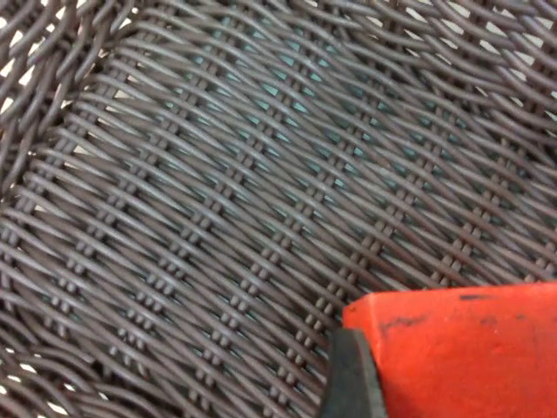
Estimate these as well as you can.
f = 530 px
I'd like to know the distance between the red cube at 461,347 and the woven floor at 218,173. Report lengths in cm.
8.8 centimetres
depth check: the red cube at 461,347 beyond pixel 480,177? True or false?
false
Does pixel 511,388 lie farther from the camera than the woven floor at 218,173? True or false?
false
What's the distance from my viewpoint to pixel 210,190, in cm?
15.8 centimetres
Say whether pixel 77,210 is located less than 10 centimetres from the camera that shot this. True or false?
false
